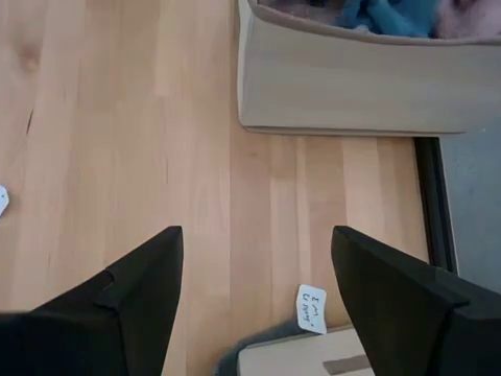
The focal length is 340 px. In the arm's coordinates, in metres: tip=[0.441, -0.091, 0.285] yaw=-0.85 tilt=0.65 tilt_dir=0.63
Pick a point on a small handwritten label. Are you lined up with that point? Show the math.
Small handwritten label: pixel (311, 307)
Spot straight below the gripper: (217, 275)
Error right in the picture ≈ 0.109 m
Error up in the picture ≈ -0.035 m
Picture right, in the arm's axes = (cos(yaw), sin(yaw)) = (cos(-0.85), sin(-0.85)) = (0.660, -0.751)
Picture up, in the arm's axes = (-sin(yaw), cos(yaw)) = (0.751, 0.660)
Move = error right * picture right + error up * picture up = 0.109 * (0.660, -0.751) + (-0.035) * (0.751, 0.660) = (0.046, -0.105) m
Target = tip + move = (0.441, -0.091) + (0.046, -0.105) = (0.487, -0.196) m
Distance to move = sqrt(0.046^2 + (-0.105)^2) = 0.115 m
Lined up (within 0.02 m)? 0.115 >= 0.02, so no
